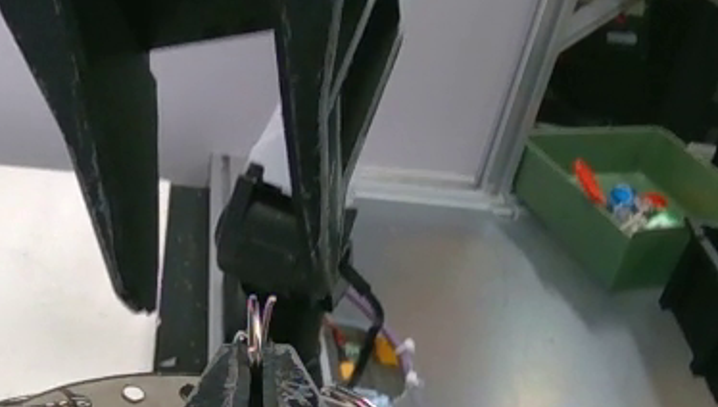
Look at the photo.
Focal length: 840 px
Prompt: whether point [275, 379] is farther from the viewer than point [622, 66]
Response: No.

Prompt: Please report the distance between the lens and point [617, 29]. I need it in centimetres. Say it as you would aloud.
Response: Two hundred twenty-one centimetres.

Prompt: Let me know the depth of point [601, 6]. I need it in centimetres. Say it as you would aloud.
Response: Two hundred fourteen centimetres.

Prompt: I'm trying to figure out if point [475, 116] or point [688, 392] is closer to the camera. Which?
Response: Point [688, 392].

